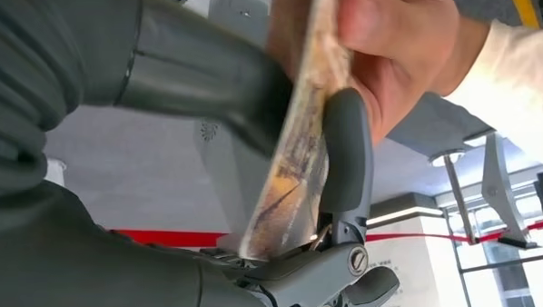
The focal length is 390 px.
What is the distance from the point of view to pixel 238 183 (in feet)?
3.603

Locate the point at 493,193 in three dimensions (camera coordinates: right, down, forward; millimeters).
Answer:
(1946, 350, 3213)

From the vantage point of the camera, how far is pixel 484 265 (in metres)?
5.189

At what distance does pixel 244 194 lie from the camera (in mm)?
1088

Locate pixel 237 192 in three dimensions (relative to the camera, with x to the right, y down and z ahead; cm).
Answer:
(-9.1, 10.8, 109.8)

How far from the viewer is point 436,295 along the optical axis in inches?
183.14

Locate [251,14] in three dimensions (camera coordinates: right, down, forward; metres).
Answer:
(-0.064, -0.487, 1.430)

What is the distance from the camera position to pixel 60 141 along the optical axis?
7.612 feet

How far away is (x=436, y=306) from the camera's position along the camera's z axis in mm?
4618

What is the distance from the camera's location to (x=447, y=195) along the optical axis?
217.59 inches

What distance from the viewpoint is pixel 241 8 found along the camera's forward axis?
1404 millimetres

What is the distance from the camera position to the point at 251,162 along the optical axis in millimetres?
1161
